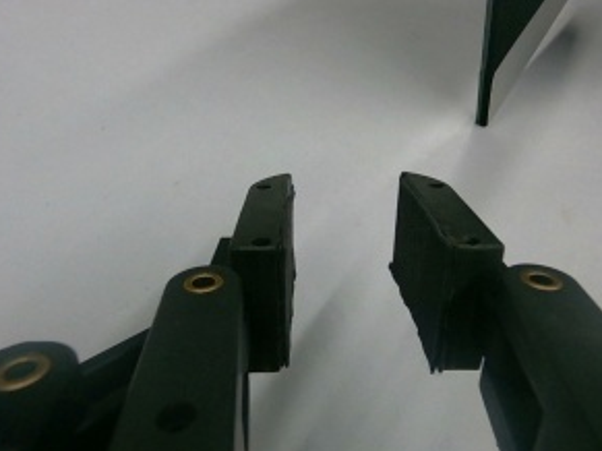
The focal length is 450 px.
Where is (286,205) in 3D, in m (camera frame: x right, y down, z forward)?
(-0.003, -0.004, 0.094)

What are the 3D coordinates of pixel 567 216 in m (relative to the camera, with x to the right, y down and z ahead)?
(0.108, -0.004, 0.178)

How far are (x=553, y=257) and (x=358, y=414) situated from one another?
98 millimetres

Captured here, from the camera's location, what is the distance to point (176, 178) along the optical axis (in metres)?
0.155

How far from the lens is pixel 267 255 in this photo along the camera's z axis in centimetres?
7.8

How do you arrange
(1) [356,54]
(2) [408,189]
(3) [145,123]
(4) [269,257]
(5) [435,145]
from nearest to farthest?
(4) [269,257], (2) [408,189], (3) [145,123], (5) [435,145], (1) [356,54]

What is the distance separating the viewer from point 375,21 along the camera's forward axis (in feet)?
0.795

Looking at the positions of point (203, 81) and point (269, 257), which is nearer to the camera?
point (269, 257)

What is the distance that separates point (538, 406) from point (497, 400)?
0.47 inches

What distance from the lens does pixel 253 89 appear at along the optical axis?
0.190m

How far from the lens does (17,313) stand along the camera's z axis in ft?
0.392

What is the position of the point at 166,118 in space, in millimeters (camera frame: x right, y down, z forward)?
(-51, -40, 172)

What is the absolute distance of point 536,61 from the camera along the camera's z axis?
0.820ft

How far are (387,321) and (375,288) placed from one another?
0.012 meters

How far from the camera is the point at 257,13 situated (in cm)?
22.7

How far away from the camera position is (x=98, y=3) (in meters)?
0.209

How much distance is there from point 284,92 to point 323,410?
13.0cm

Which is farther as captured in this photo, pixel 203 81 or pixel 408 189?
pixel 203 81

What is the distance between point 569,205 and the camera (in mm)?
181

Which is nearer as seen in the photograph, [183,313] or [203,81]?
[183,313]

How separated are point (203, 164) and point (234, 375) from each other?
0.115 metres

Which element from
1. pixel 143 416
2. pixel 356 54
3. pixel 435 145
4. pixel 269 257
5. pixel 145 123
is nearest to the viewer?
pixel 143 416

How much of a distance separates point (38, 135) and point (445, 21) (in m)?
0.219
